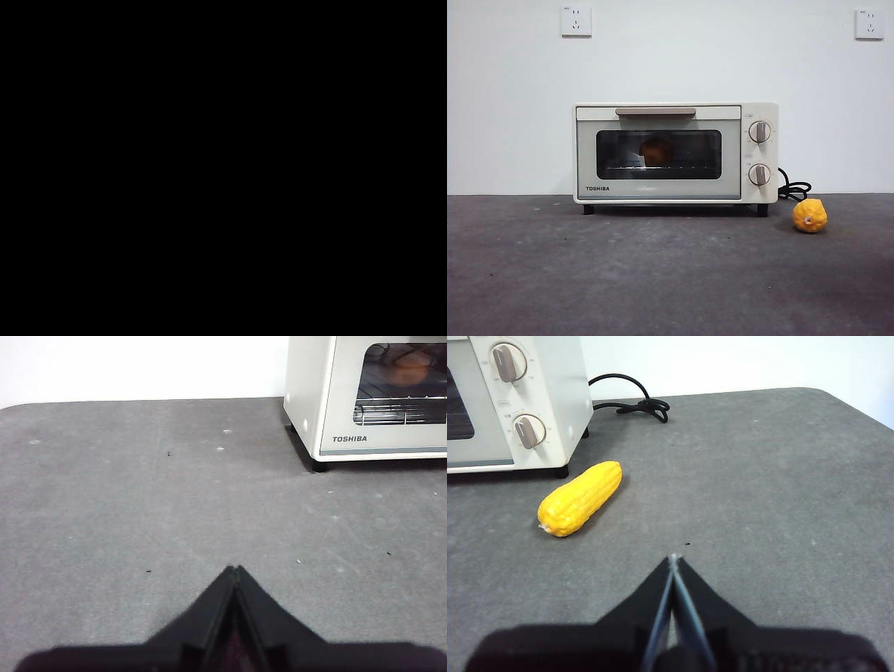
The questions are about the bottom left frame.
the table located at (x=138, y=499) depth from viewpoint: 15.8 inches
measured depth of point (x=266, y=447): 20.6 inches
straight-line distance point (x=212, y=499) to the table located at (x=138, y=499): 3.3 inches
